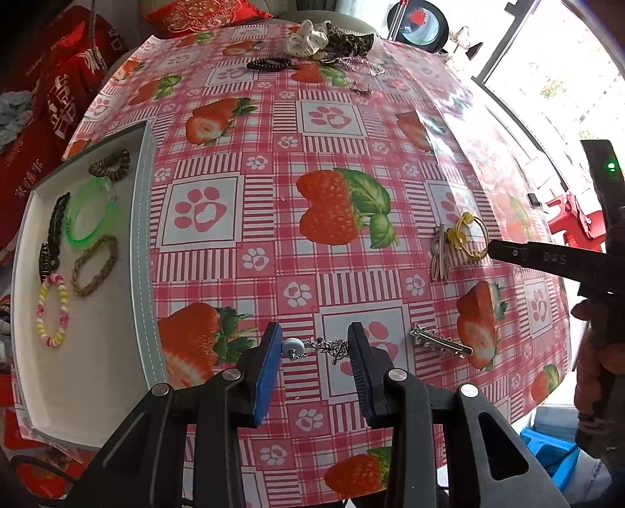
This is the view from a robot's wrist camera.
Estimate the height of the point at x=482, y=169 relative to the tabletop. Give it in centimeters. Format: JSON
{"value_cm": 0.0}
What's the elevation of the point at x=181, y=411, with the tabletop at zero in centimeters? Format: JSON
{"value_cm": 9.6}
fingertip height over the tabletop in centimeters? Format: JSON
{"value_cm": 4.0}
